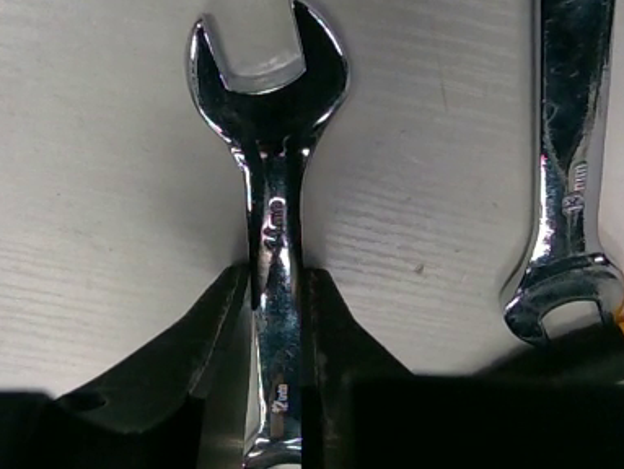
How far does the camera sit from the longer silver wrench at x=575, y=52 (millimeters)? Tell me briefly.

Around 115 mm.

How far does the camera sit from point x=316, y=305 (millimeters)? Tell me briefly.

Around 116 mm.

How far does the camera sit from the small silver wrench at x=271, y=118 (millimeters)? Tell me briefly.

Around 120 mm.

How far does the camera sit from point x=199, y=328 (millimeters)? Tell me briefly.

Around 102 mm.

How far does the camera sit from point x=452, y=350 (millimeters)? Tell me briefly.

Around 167 mm.

